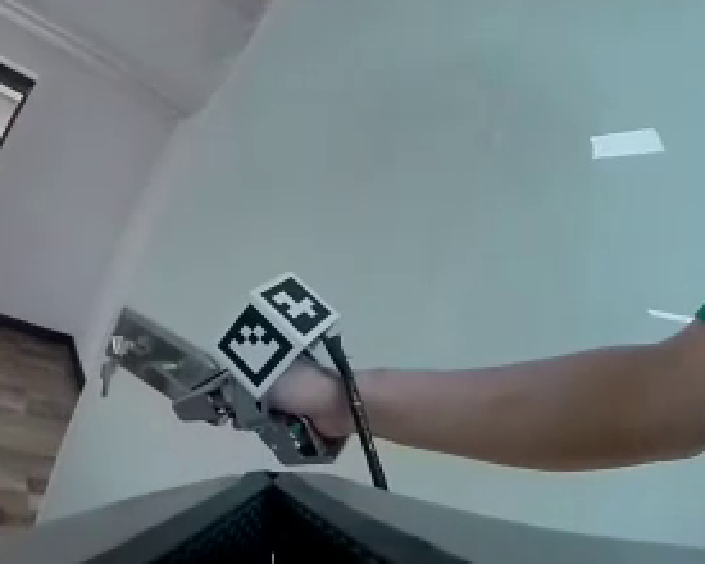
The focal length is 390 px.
how far is the spot at pixel (75, 190) from the spot at pixel (88, 349) in real life
[feet]
3.9
camera to the spot at pixel (75, 190) distance pls
[feet]
7.6
Where along the depth axis is the spot at pixel (162, 170), counting from the camera? [feet]
8.4
Camera distance of the spot at pixel (88, 73)? [feet]
7.1
closer one? the spot at pixel (619, 183) / the spot at pixel (91, 278)
spot at pixel (619, 183)
Guess how far the spot at pixel (142, 32) is from the lens. [feet]
7.3
Estimate the distance from the camera to the spot at pixel (88, 349). [feet]
7.8
how far is it the spot at pixel (88, 73) to the spot at pixel (619, 183)
[feet]
10.1
